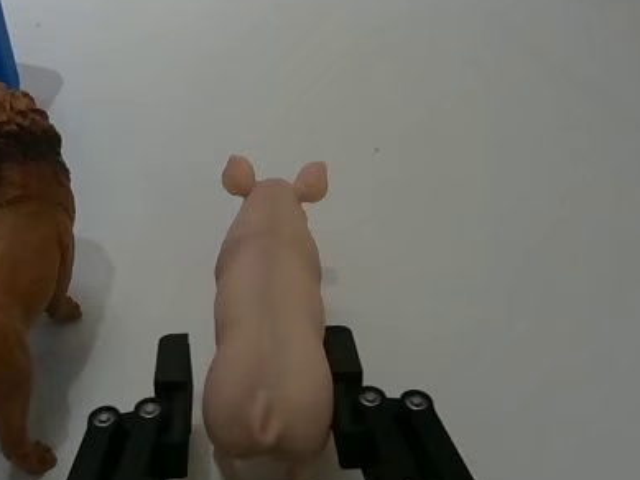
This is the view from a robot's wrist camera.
(1) Which of the brown lion figurine at (x=2, y=270) and the white table at (x=537, y=122) is at the greater distance from the camera?
a) the brown lion figurine
b) the white table
Solution: b
(2) I need to know which of the pink pig figurine at (x=265, y=319) and pixel (x=119, y=347) is farther from the camera.
a) the pink pig figurine at (x=265, y=319)
b) pixel (x=119, y=347)
Solution: b
(3) What's farther from the viewpoint: pixel (x=250, y=418) or pixel (x=573, y=153)?
a) pixel (x=573, y=153)
b) pixel (x=250, y=418)
Solution: a
(4) Compute the depth of pixel (x=607, y=230) in camera coordinates.
a) 92 mm
b) 153 mm
c) 252 mm
Solution: c
